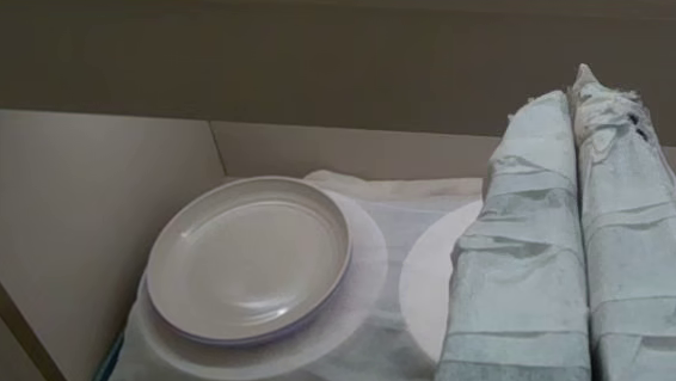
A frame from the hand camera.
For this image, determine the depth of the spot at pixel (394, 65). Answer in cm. 39.4 cm, roughly.
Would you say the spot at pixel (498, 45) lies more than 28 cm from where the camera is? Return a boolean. True
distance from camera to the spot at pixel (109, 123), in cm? Roughly 76.1 cm.
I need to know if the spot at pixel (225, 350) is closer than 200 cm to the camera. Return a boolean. True
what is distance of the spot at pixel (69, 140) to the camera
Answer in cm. Estimated at 71.6 cm.
